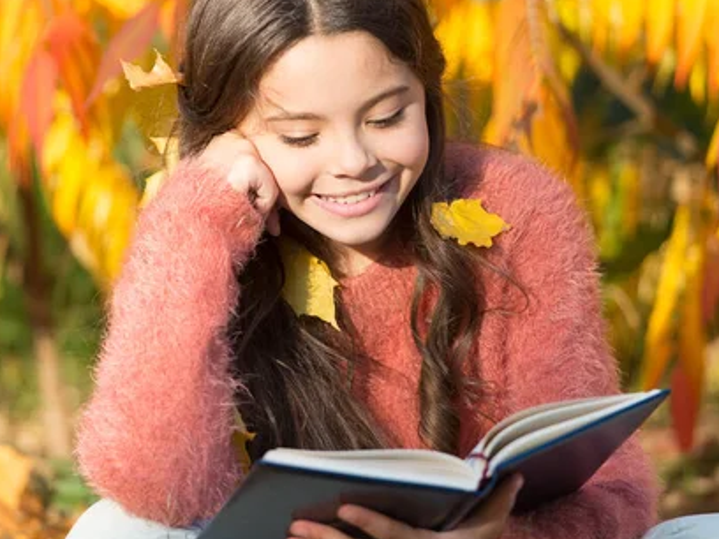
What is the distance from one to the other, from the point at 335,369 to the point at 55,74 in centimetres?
103

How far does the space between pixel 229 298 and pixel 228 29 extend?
1.17ft

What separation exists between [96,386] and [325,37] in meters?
0.53

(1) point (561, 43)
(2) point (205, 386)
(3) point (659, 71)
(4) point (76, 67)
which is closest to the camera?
(2) point (205, 386)

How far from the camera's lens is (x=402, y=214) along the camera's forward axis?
3.85 meters

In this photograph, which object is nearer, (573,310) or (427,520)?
(427,520)

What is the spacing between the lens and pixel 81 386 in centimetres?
870

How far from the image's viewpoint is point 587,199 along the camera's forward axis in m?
6.37

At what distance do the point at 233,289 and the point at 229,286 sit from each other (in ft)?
0.04

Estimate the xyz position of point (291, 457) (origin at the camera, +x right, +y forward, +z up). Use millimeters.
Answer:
(-63, 2568, -174)

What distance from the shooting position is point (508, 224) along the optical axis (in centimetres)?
375

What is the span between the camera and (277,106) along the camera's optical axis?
3.45 metres

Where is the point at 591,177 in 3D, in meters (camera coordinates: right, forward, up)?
(0.60, 7.22, 0.24)

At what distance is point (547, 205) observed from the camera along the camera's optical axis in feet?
12.3

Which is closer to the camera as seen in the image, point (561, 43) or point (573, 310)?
point (573, 310)

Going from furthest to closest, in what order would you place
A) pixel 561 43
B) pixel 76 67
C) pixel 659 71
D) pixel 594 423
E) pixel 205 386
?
pixel 659 71 → pixel 561 43 → pixel 76 67 → pixel 205 386 → pixel 594 423

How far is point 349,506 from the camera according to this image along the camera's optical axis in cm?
280

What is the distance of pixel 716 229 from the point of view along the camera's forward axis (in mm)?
4864

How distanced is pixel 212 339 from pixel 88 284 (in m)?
5.67

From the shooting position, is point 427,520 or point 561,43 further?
point 561,43

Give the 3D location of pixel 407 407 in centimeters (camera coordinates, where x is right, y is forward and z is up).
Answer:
(7, 375, -19)

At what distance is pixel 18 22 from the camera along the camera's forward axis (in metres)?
4.80

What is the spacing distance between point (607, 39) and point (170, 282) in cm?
336
